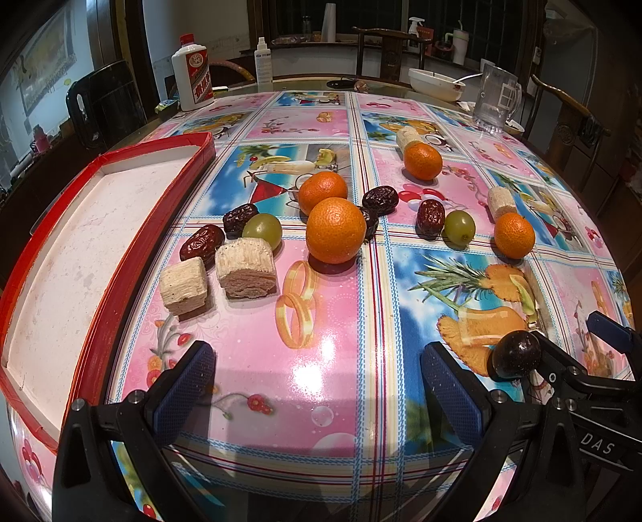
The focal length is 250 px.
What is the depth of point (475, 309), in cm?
12.7
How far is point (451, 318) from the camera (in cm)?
12.4
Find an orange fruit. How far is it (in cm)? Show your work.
Location: (335, 233)
Edges: (329, 263), (342, 198)
Apparent span = √((342 - 329)² + (263 - 198)²) = 66 px
Actual span ≈ 3.5 cm
Depth = focal length · actual span / apparent span = 250 · 3.5 / 66 = 13.3 cm
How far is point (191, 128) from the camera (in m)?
0.309
